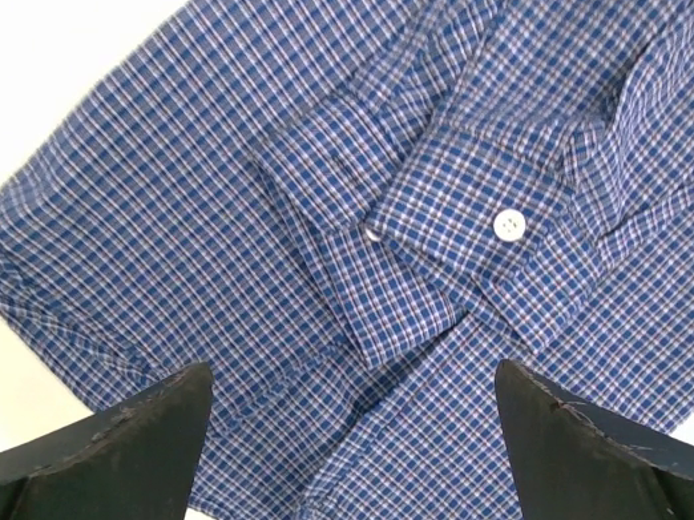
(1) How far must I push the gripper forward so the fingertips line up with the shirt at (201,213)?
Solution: 4.0 in
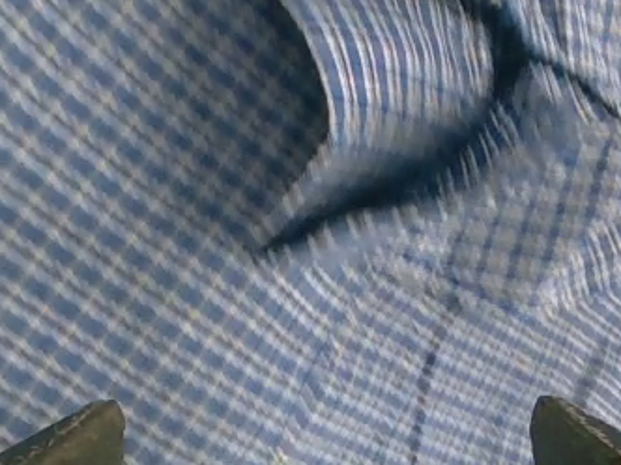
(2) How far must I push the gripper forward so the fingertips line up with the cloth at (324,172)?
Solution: 2.3 in
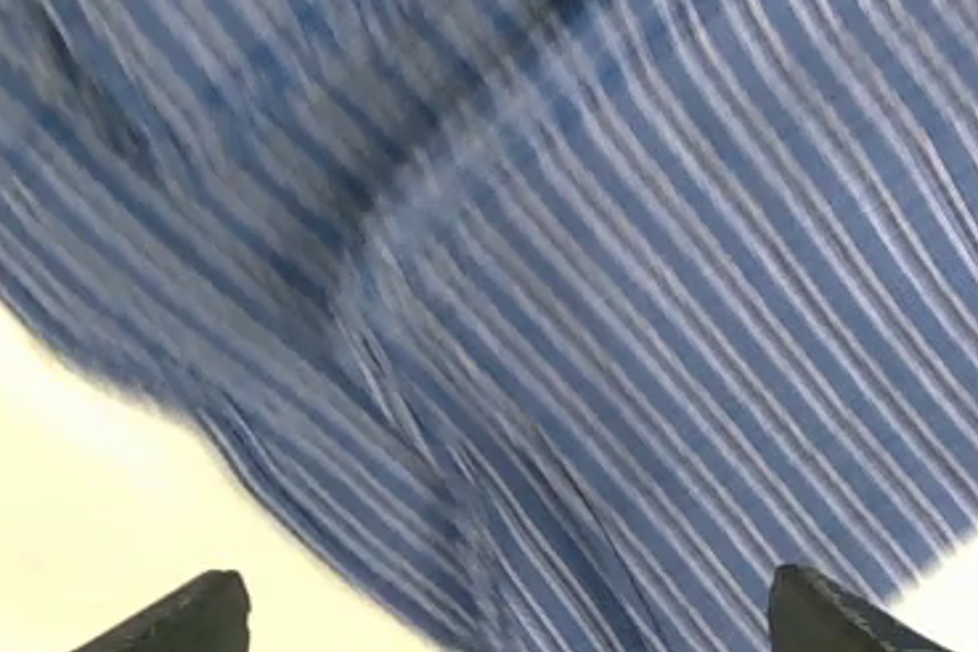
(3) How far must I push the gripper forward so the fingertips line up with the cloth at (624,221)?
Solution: 2.4 in
